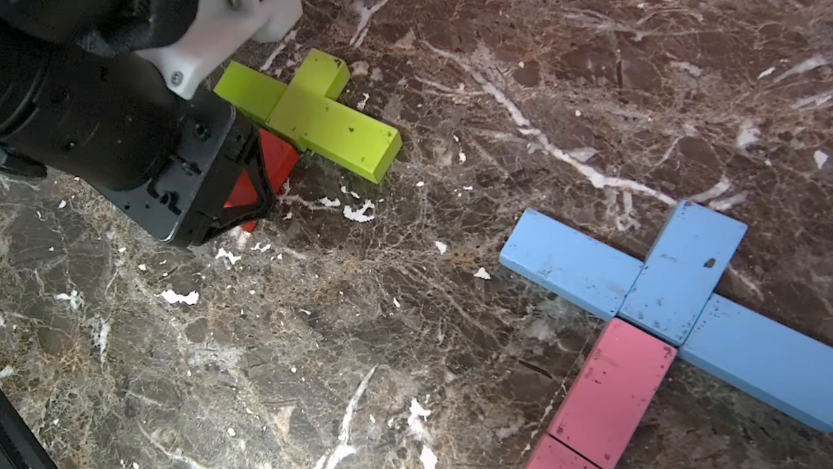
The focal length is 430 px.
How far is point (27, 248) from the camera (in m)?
0.355
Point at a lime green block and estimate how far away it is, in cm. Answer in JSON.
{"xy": [247, 87], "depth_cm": 30.6}
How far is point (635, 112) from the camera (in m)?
0.235
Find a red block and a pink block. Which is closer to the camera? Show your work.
Red block: at (281, 156), depth: about 28.3 cm
Pink block: at (598, 417), depth: about 19.5 cm
Comparison: 19.5 < 28.3
Closer to the camera: pink block
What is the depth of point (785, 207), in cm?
20.4
